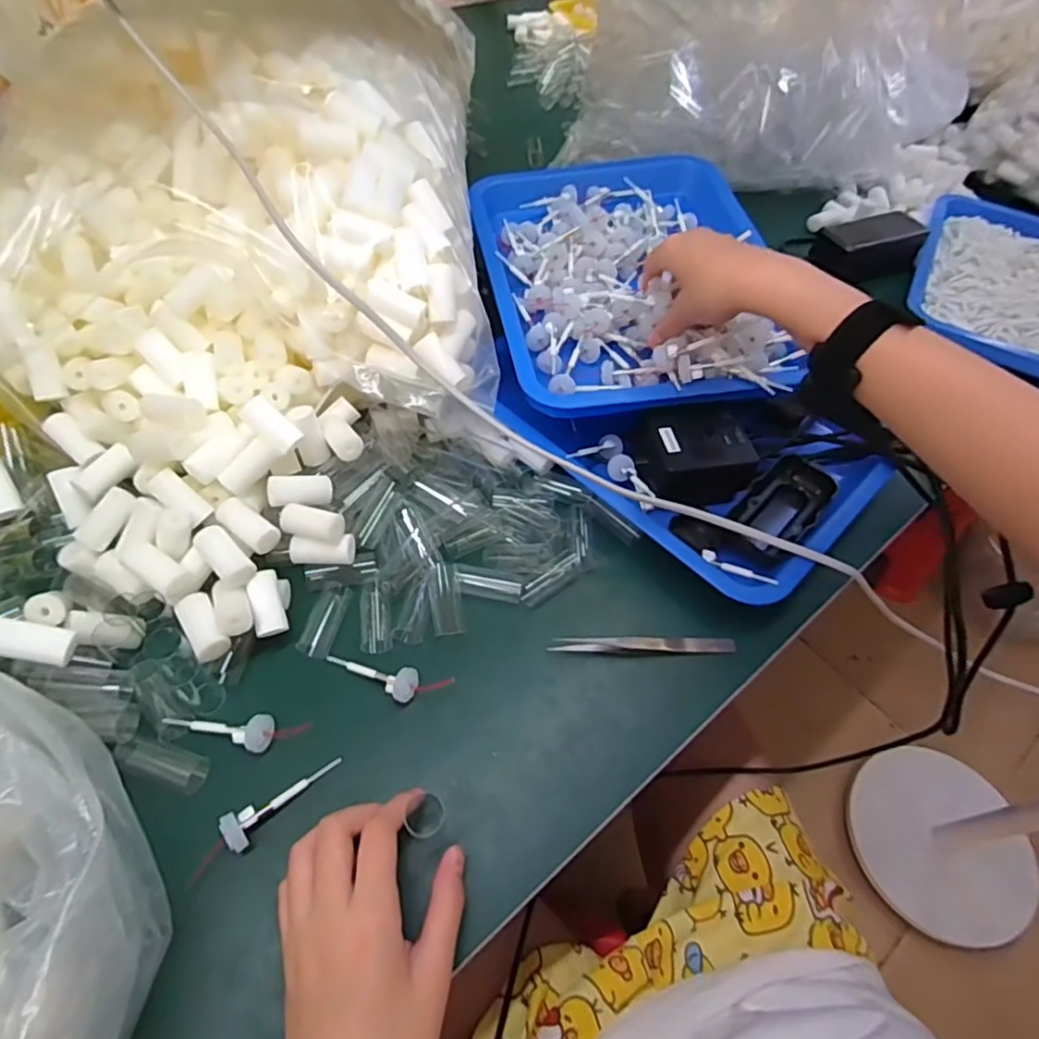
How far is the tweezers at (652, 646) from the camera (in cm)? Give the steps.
Edge pixels: (549, 646), (734, 646)
True span across the line of sight ≈ 13.0 cm
Span in the image = 734 − 549 = 185 px
Focal length ≈ 610 px
Distance = focal length × true span ÷ span in the image = 610 × 13.0 ÷ 185 = 42.9 cm
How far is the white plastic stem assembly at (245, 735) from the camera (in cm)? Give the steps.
Edge pixels: (162, 720), (310, 725)
True span across the line of sight ≈ 8.9 cm
Span in the image = √((310 − 162)² + (725 − 720)²) = 148 px
Distance = focal length × true span ÷ span in the image = 610 × 8.9 ÷ 148 = 36.7 cm
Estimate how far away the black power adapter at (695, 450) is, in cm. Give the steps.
Edge pixels: (634, 458), (760, 459)
True span across the line of sight ≈ 10.2 cm
Span in the image = √((760 − 634)² + (459 − 458)²) = 126 px
Distance = focal length × true span ÷ span in the image = 610 × 10.2 ÷ 126 = 49.4 cm
